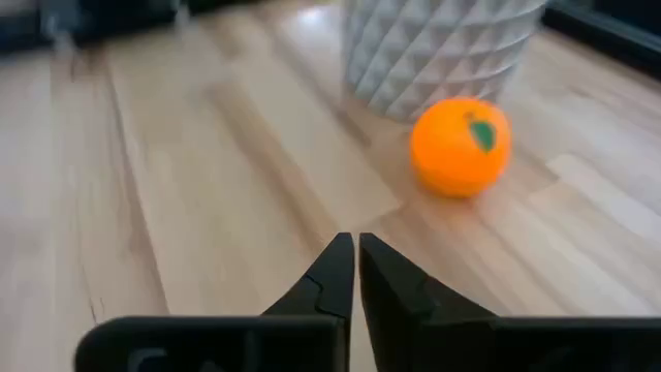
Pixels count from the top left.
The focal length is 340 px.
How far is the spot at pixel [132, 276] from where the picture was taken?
~0.168 meters

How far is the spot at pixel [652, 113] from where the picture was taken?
~0.247 meters

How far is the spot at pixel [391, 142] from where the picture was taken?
~0.230 meters

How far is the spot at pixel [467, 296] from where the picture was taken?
~0.160 meters

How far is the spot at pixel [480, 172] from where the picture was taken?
~0.171 meters

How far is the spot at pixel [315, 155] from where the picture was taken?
~0.223 meters

